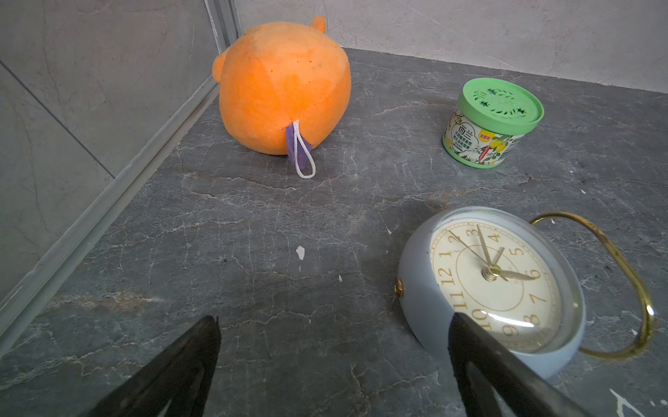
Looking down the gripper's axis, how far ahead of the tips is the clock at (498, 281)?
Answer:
Around 2.2 cm forward.
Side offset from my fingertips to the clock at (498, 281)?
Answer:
Approximately 8.0 cm right.
